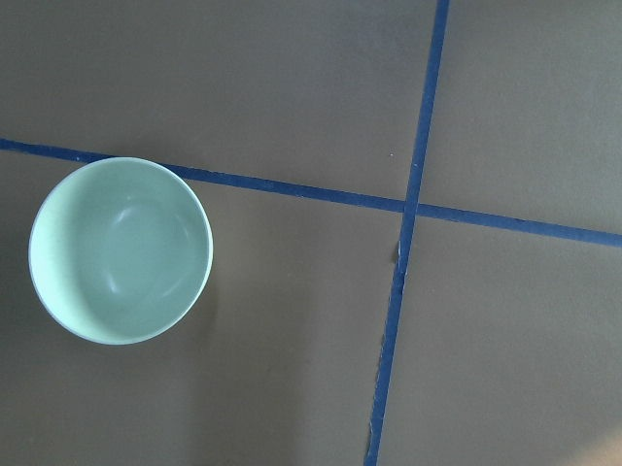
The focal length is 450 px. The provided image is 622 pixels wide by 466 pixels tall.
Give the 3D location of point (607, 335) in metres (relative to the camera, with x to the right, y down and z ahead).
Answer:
(0.237, 0.084, 0.359)

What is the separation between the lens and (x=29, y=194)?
39.2 cm

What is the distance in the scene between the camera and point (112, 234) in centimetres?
37.6

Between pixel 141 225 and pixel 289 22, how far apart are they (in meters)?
0.215

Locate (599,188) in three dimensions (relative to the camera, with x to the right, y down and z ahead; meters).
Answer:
(0.234, -0.035, 0.366)

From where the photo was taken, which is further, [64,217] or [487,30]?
[487,30]

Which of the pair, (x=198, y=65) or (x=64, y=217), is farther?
(x=198, y=65)

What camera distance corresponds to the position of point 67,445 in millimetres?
377

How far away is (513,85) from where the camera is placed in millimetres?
374

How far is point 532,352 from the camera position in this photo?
0.361 metres

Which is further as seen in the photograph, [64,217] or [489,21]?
[489,21]

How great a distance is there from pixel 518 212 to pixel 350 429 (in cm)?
22.5

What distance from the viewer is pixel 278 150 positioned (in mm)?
382

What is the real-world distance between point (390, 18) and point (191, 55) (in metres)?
0.173

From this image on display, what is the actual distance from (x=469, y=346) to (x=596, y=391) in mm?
105

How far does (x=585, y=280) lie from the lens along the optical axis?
36.3 centimetres

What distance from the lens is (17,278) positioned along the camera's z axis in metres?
0.389

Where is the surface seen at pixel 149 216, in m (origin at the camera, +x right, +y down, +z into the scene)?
(-0.137, -0.013, 0.377)

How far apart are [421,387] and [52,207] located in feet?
1.048

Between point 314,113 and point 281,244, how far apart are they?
11.5cm

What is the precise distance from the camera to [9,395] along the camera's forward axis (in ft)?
1.252
